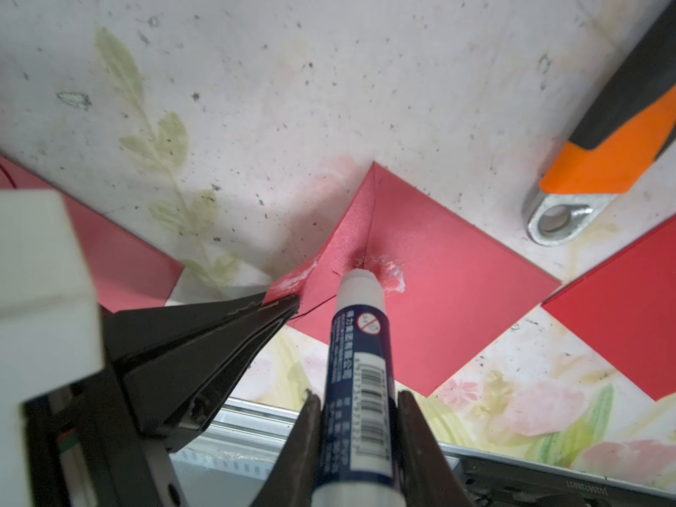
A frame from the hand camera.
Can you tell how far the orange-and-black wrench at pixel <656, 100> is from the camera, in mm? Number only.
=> 81
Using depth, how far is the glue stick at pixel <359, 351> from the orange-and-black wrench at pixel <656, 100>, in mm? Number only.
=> 119
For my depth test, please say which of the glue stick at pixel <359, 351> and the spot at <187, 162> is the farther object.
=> spot at <187, 162>
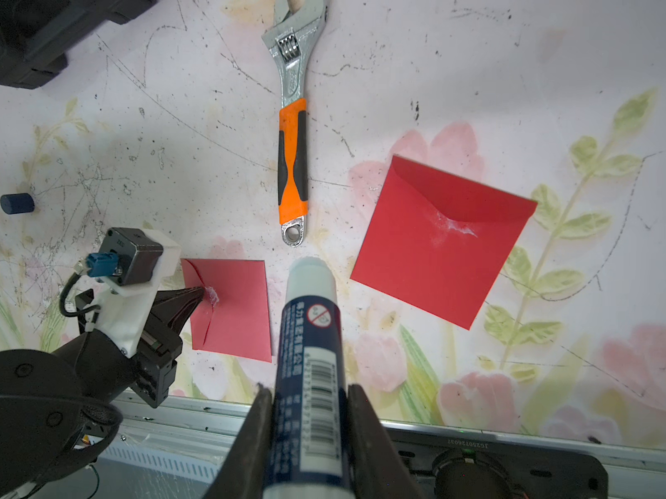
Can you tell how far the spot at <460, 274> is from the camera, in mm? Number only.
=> 248
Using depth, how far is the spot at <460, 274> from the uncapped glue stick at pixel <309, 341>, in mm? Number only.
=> 192
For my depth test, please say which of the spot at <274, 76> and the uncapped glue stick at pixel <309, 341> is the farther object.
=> spot at <274, 76>
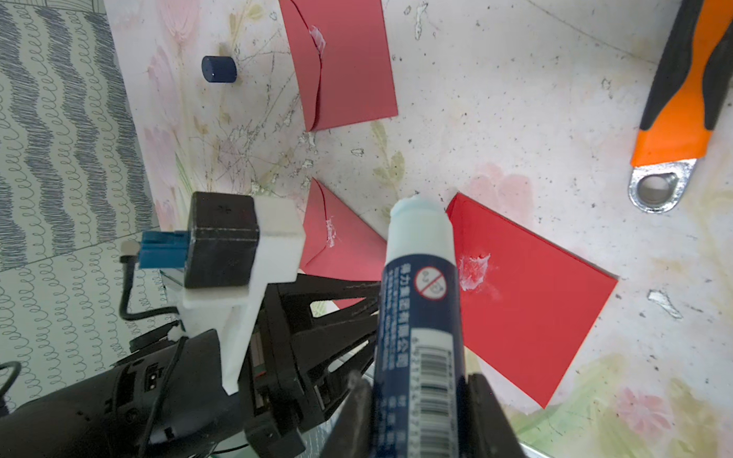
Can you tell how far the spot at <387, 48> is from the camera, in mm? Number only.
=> 248
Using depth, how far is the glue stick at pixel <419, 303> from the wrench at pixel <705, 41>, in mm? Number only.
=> 157
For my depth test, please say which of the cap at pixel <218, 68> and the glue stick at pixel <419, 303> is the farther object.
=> cap
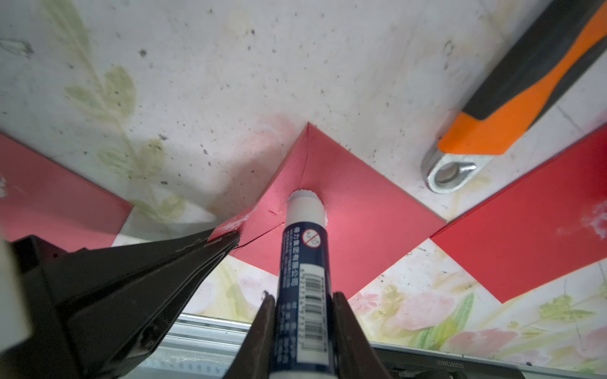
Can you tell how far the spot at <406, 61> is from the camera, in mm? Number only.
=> 92
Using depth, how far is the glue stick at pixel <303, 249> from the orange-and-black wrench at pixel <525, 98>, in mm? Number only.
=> 108
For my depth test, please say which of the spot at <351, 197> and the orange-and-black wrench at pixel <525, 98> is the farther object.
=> spot at <351, 197>
